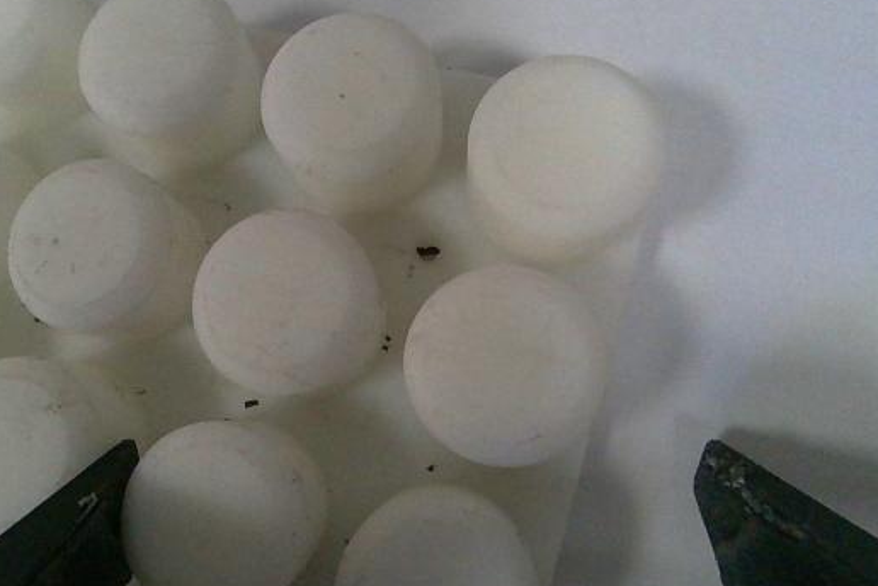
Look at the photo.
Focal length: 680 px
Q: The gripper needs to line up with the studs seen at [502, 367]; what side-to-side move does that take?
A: Right by 12 millimeters
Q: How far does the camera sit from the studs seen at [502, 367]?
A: 86 millimeters
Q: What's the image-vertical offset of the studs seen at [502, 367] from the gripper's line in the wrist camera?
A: Up by 20 millimeters
